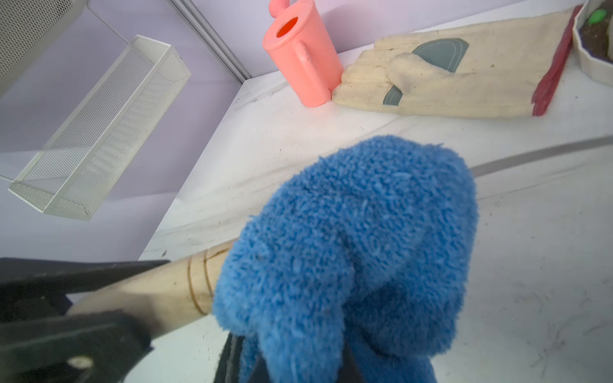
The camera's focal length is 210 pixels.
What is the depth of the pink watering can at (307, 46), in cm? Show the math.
Physical size ≈ 9.0 cm
Edges: (274, 62), (329, 37)
Size in the image = √((329 − 274)² + (62 − 37)²) = 60 px
Depth = focal length × physical size ÷ size in the image = 210 × 9.0 ÷ 60 = 31.5 cm
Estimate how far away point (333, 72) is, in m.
0.346
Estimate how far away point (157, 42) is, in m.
0.408
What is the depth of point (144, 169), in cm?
52.9
